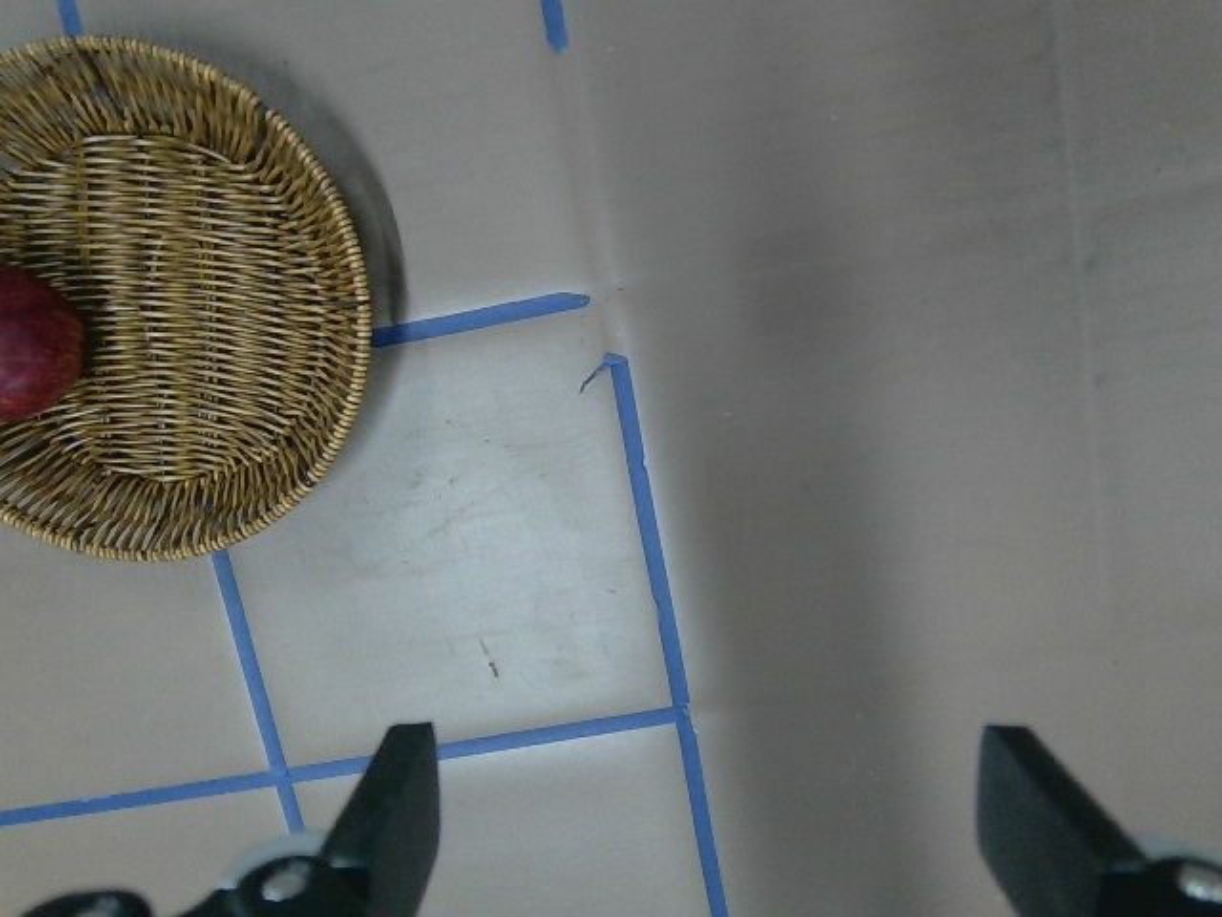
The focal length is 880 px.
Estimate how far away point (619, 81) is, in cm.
43.3
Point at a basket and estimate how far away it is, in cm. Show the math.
Location: (210, 363)
Edges: (186, 56), (186, 556)
Span in pixels = 556 - 56 = 500 px
Actual span ≈ 24.2 cm
Distance from the camera = focal length * actual span / span in pixels = 880 * 24.2 / 500 = 42.6 cm
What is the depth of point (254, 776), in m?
0.505
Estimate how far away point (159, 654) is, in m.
0.493
